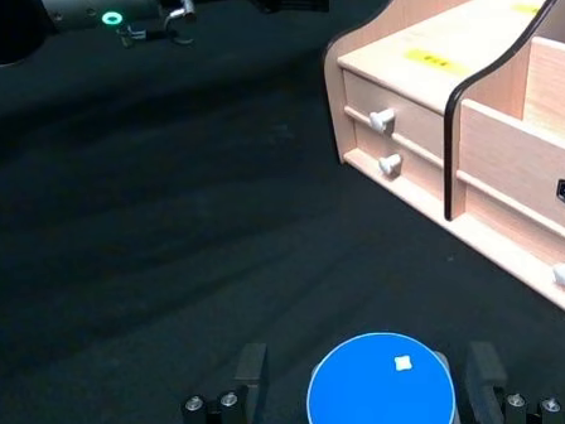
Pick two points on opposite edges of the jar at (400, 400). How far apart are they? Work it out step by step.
Actual span ≈ 5.4 cm
Opposite edges: (307, 397), (456, 403)
Span in pixels = √((456 - 307)² + (403 - 397)²) = 149 px
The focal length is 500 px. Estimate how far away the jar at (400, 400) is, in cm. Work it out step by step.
Depth = focal length · actual span / span in pixels = 500 · 5.4 / 149 = 18.1 cm
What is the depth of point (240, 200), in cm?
36.8
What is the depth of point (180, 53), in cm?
59.7
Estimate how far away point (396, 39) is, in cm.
34.7
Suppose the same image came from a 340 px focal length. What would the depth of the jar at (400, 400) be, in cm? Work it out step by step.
Depth = focal length · actual span / span in pixels = 340 · 5.4 / 149 = 12.3 cm
